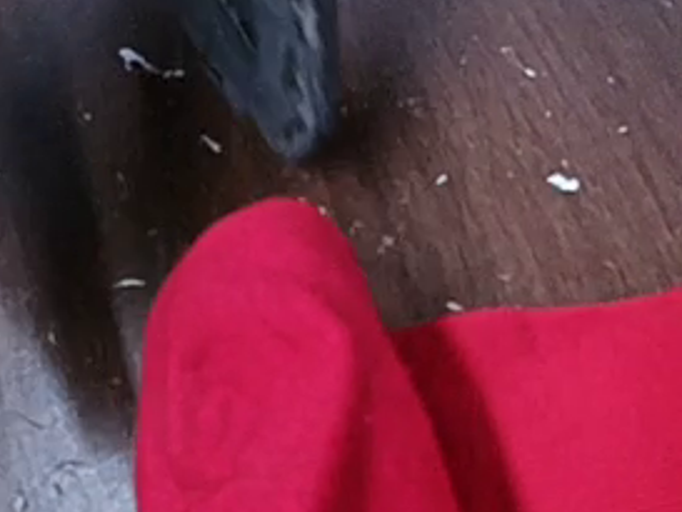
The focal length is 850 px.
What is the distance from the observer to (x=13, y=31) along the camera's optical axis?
0.176 meters

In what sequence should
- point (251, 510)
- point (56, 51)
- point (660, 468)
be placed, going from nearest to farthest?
point (251, 510) < point (660, 468) < point (56, 51)

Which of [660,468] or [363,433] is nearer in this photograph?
[363,433]

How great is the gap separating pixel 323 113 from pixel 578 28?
5.6cm

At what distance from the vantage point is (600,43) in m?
0.145

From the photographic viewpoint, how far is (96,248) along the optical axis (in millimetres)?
141

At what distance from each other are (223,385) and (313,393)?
0.41 inches

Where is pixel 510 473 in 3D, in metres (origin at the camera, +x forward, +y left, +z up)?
(0.101, -0.021, -0.027)

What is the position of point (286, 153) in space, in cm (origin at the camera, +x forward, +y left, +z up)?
(13.0, 0.8, 1.6)

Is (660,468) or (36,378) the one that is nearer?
(660,468)

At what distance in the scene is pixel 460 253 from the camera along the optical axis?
0.128 metres

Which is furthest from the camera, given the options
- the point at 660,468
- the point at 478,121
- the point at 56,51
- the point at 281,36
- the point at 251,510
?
the point at 56,51

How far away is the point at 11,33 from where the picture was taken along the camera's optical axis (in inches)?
6.93

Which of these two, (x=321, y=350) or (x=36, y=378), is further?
(x=36, y=378)

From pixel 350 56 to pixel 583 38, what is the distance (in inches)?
1.66

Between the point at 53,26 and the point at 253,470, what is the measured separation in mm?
133

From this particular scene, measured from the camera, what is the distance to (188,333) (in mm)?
87

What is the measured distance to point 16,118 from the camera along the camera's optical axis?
162mm

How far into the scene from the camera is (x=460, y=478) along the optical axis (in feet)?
0.334

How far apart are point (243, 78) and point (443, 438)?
0.068 m

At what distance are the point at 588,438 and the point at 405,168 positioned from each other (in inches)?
2.19

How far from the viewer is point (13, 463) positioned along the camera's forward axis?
0.123 m

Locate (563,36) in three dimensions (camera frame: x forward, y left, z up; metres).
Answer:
(0.147, -0.040, 0.040)
